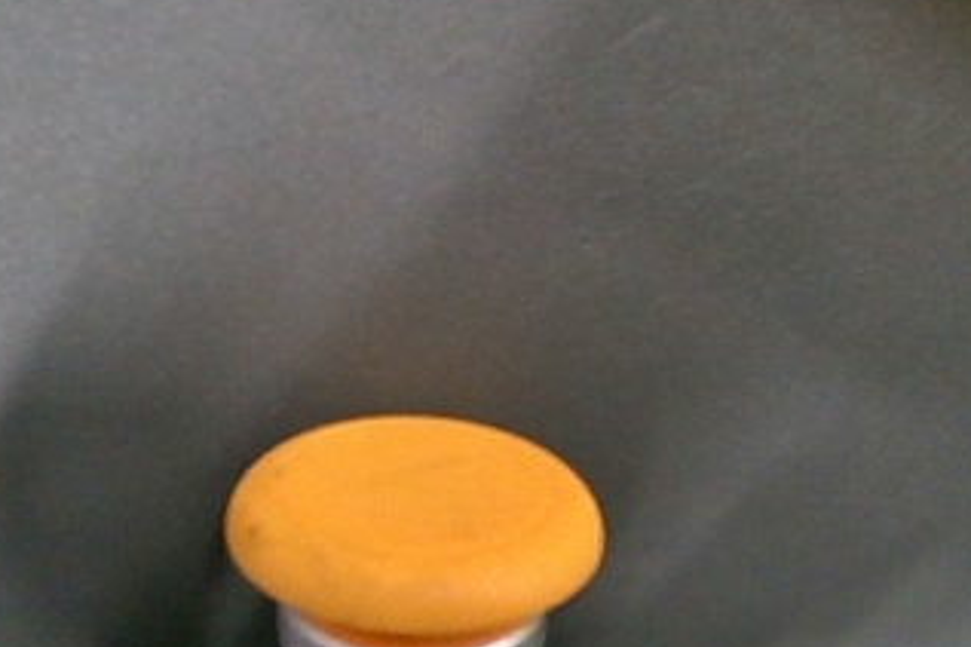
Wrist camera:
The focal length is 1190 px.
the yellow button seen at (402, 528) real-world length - 0.039 m.
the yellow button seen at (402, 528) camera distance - 0.119 m.
